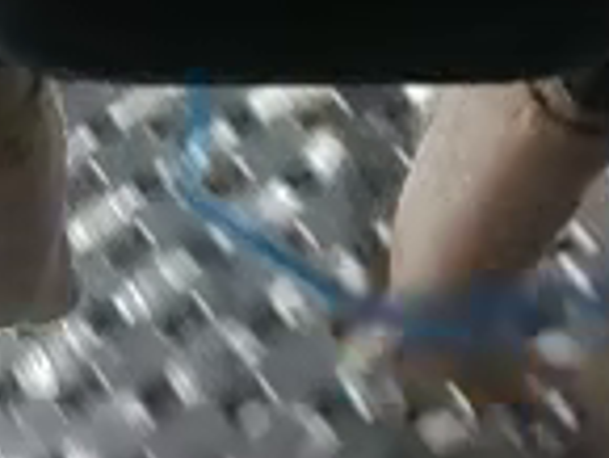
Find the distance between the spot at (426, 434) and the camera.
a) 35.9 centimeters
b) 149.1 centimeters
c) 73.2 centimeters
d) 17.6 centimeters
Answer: d
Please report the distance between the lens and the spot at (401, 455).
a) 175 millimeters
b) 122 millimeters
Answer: a
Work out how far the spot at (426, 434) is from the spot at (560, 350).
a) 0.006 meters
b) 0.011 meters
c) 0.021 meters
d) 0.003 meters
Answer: c
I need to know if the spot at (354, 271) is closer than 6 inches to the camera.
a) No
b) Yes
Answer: a
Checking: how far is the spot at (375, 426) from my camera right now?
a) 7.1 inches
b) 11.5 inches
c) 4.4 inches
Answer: a
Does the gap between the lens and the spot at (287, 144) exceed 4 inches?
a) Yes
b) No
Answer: a
